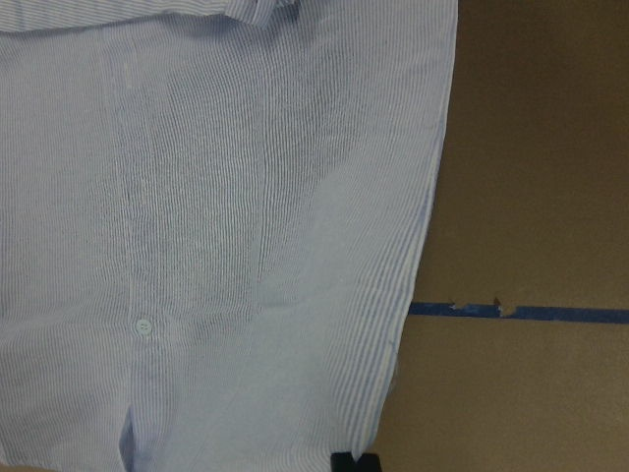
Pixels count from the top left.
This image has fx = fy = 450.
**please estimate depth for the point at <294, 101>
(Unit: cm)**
30.1 cm

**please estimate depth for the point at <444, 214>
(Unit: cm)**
31.0 cm

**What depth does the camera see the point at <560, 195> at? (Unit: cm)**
28.3 cm

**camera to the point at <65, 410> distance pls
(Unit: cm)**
34.3 cm

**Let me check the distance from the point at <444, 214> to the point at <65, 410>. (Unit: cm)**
31.6 cm

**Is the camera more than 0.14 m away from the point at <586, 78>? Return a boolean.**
true

